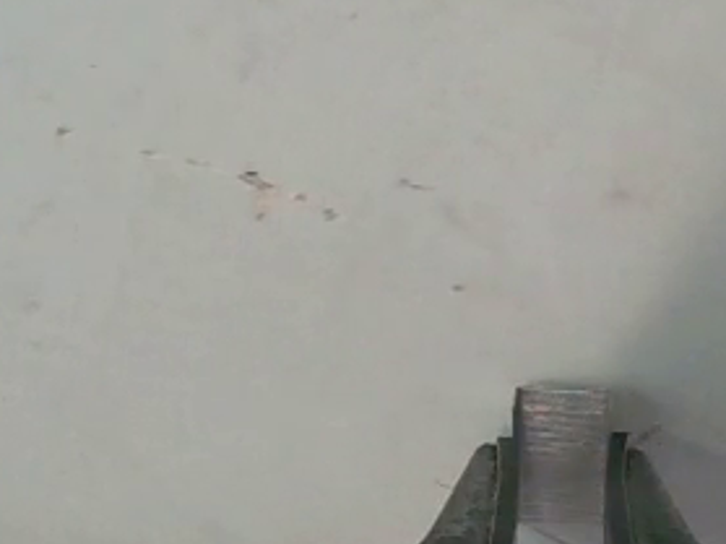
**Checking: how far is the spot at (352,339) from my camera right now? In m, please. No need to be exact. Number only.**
0.15

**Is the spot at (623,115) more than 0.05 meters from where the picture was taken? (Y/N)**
Y.

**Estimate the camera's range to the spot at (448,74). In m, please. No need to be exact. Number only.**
0.13

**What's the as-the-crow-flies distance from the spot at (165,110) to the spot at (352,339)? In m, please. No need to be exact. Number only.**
0.04

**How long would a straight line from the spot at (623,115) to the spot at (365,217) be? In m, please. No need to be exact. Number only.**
0.03

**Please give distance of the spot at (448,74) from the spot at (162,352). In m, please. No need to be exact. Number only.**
0.05

